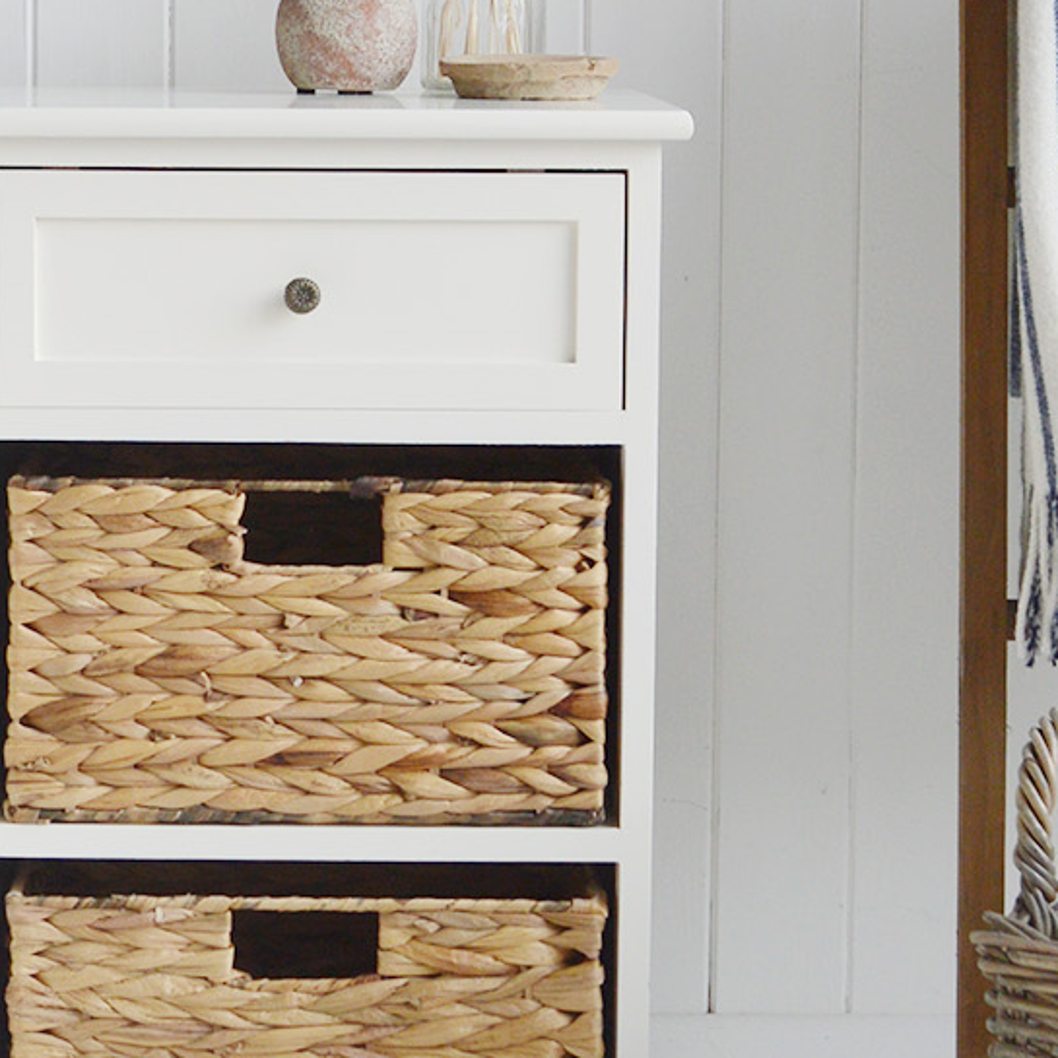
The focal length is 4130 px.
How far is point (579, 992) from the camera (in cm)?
210.6
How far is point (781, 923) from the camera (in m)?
2.430
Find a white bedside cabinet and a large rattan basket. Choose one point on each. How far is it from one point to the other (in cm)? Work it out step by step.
White bedside cabinet: pixel (266, 381), depth: about 210.2 cm
Large rattan basket: pixel (305, 657), depth: about 209.6 cm
Difference in the image plane: about 14.1 cm
Depth difference = 210.2 - 209.6 = 0.6 cm
Distance = sqrt(difference in the image plane^2 + depth difference^2) = sqrt(14.1^2 + 0.6^2) = 14.1 cm
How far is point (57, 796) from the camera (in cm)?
210.6
